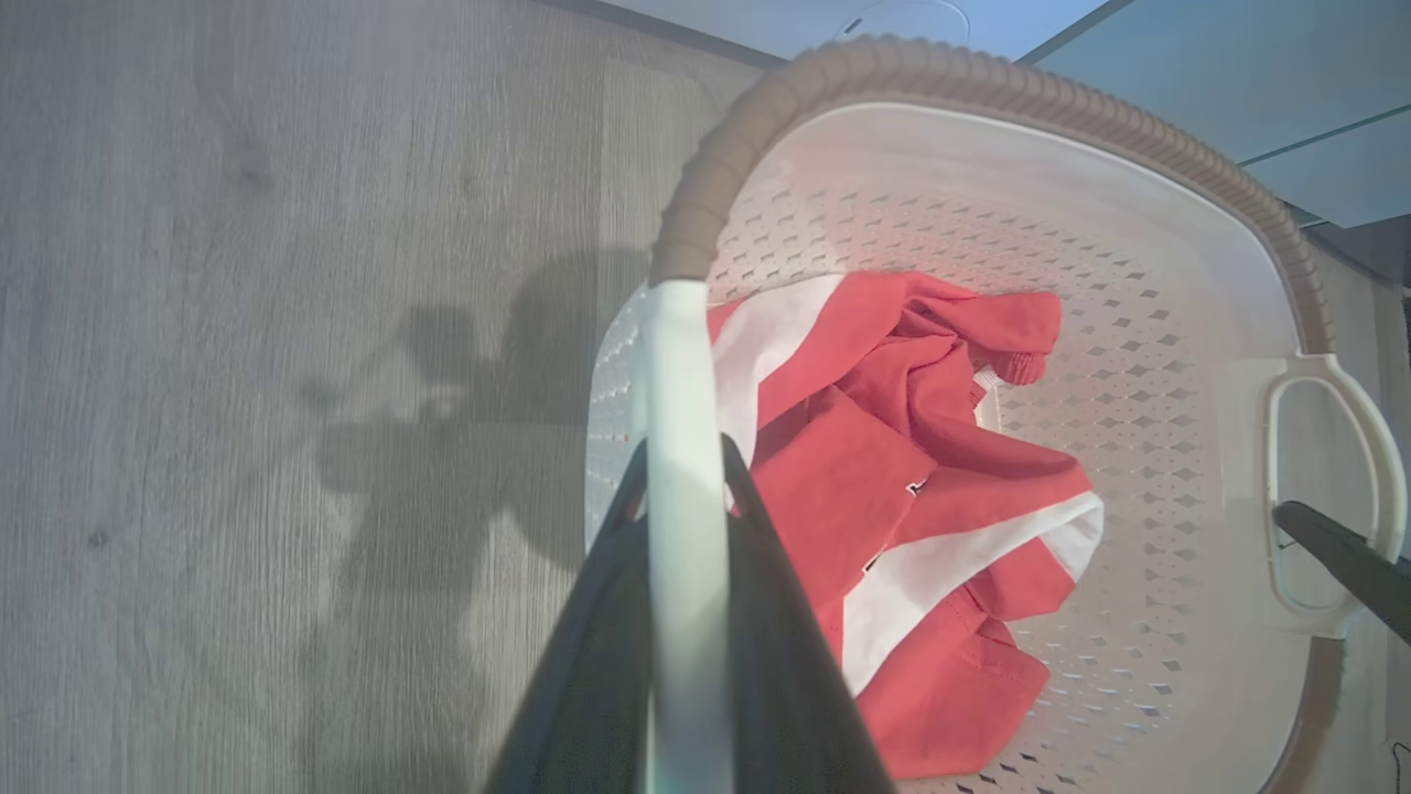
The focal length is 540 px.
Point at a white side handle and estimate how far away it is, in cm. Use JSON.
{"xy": [672, 353], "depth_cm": 8.2}
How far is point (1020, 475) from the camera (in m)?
0.192
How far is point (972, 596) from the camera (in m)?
0.224
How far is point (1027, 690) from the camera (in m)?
0.229
